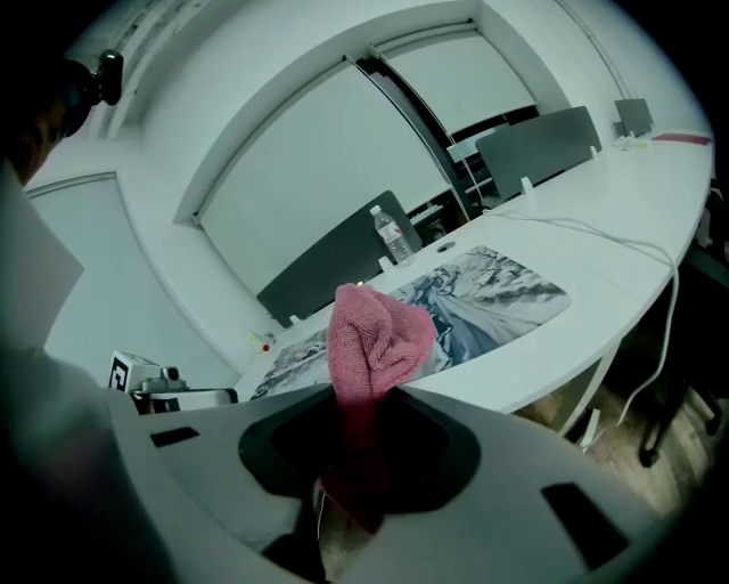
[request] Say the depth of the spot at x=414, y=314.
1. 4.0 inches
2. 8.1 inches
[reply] 1
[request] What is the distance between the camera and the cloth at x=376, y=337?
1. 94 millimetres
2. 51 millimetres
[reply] 1
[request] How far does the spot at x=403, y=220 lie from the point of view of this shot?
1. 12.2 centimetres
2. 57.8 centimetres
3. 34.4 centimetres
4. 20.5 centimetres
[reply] 2
